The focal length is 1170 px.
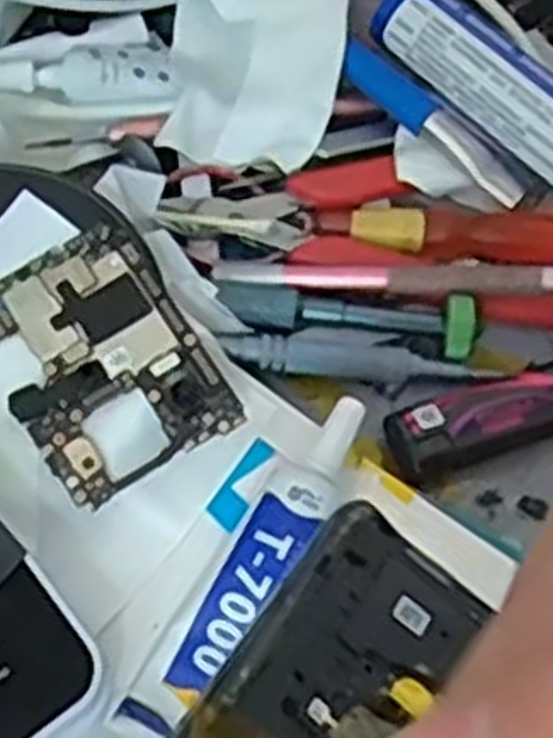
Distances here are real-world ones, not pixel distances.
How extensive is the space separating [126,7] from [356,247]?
4.16 inches

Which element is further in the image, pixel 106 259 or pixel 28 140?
pixel 28 140

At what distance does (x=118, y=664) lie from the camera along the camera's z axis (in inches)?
10.45

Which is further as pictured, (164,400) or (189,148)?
(189,148)

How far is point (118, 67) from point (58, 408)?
12.3cm

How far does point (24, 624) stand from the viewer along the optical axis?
247mm

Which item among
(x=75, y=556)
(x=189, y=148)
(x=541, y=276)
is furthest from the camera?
(x=189, y=148)

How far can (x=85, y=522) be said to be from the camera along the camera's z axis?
279 millimetres

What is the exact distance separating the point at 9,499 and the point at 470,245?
0.150 meters

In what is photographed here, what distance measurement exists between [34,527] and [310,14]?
0.177 m

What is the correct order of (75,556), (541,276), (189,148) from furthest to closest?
(189,148) → (541,276) → (75,556)

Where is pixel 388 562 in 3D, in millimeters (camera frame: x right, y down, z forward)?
(18, 30, 188)

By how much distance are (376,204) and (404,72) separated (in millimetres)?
41

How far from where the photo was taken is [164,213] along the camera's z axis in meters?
0.334

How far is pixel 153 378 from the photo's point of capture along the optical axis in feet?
0.938

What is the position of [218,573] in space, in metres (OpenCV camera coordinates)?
(-0.013, 0.047, 0.268)

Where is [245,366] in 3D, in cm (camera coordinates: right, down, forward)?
(-0.8, -0.1, 31.2)

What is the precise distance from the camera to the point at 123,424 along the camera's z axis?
28.3 cm

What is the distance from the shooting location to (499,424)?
0.997 feet

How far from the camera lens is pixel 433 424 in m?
0.302

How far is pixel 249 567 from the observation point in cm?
26.7

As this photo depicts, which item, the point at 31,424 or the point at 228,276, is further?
the point at 228,276

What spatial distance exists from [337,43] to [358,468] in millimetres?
133
